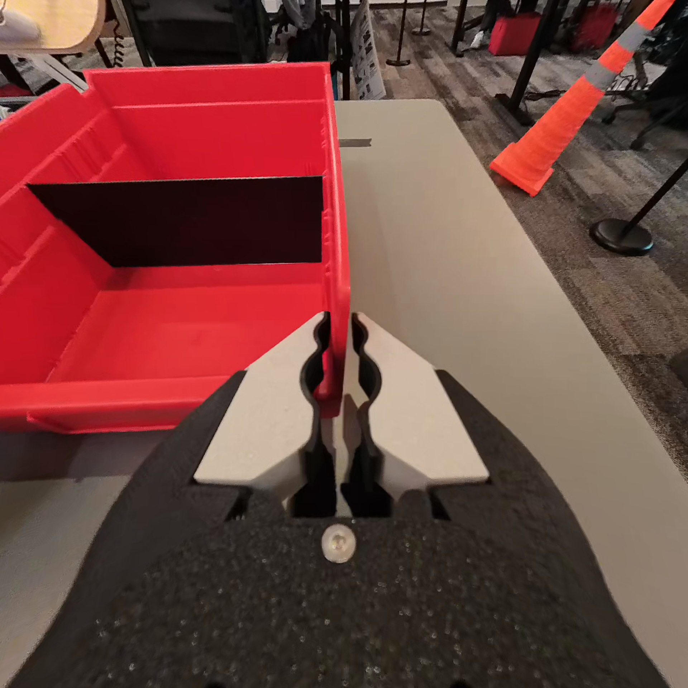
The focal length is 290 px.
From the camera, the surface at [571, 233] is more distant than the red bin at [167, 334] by 114.1 cm.
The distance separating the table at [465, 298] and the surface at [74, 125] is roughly 34.1 cm.
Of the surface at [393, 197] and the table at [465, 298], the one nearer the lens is the table at [465, 298].
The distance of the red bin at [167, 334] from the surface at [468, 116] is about 277.6 cm.
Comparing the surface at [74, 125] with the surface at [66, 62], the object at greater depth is the surface at [66, 62].
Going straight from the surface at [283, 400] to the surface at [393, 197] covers 30.7 cm.
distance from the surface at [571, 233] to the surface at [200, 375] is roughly 173.2 cm
